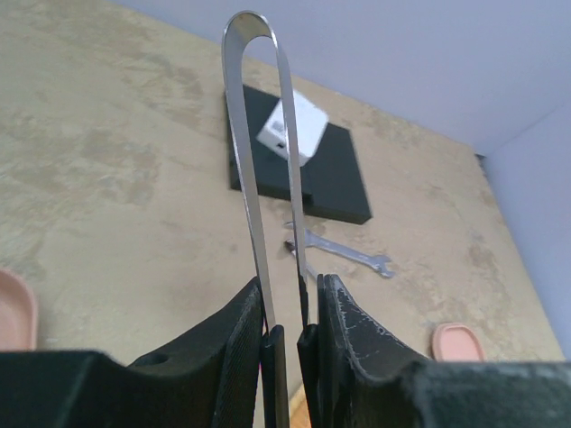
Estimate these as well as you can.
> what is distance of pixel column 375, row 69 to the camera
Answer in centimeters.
65.8cm
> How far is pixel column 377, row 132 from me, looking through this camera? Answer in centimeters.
69.4cm
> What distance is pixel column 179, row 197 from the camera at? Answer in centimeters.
42.0cm
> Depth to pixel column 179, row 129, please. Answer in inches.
18.3in
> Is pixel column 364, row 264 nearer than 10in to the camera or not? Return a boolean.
False
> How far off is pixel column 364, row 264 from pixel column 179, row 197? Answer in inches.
9.8in
